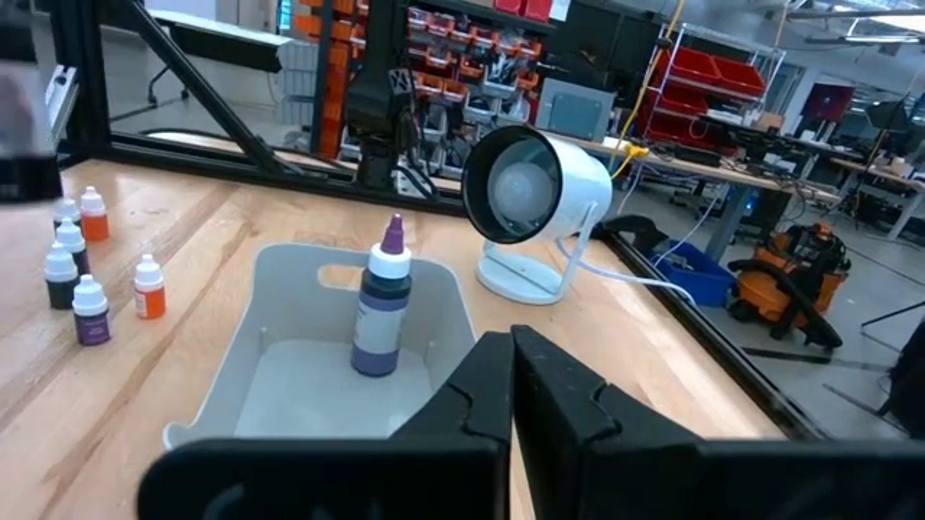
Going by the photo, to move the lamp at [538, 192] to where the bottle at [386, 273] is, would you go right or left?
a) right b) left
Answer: b
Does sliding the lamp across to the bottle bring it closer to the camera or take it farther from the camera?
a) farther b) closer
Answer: b
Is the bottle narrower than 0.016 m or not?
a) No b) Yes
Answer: a
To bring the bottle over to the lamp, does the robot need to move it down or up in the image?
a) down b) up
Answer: b
